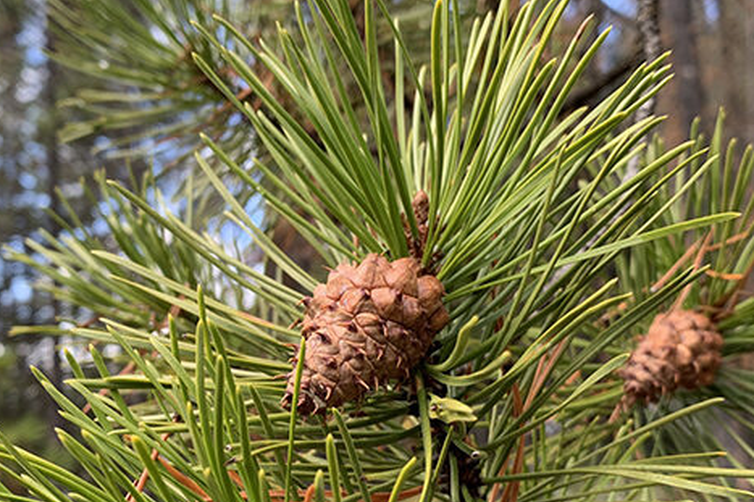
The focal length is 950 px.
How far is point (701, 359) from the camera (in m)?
0.226
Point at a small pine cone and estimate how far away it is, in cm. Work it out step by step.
Position in the image: (365, 330)
Edge pixels: (289, 405), (422, 271)
Size in the image = √((422 − 289)² + (405 − 271)²) = 189 px
True size ≈ 4.0 cm
Depth = focal length × true size / size in the image = 950 × 4.0 / 189 = 20.1 cm
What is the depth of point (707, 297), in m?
0.235
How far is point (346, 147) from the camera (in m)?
0.200
